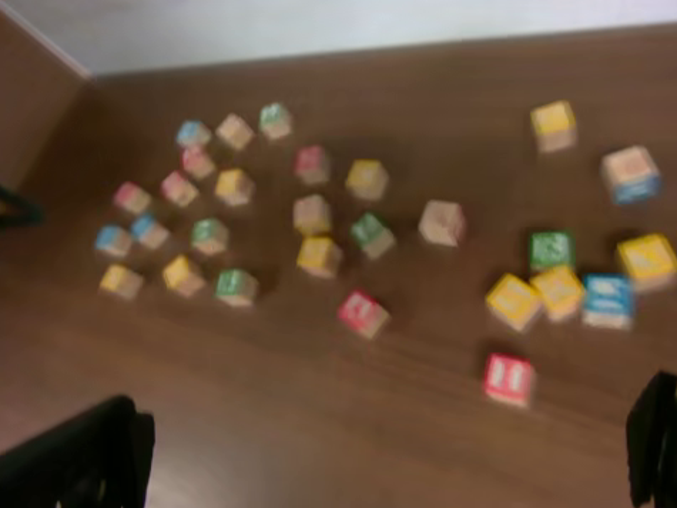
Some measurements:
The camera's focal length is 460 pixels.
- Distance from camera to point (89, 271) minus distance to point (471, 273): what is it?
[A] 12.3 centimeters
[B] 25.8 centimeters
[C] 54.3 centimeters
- [B] 25.8 centimeters
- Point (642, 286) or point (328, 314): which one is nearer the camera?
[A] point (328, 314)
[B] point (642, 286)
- [B] point (642, 286)
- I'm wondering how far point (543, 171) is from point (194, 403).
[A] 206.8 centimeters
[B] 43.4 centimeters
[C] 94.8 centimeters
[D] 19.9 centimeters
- [B] 43.4 centimeters
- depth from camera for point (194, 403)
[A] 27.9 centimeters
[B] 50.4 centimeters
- [B] 50.4 centimeters
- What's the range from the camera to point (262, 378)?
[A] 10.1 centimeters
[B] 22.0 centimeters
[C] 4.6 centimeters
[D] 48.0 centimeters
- [D] 48.0 centimeters
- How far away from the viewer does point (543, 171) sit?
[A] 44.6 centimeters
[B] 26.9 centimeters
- [A] 44.6 centimeters
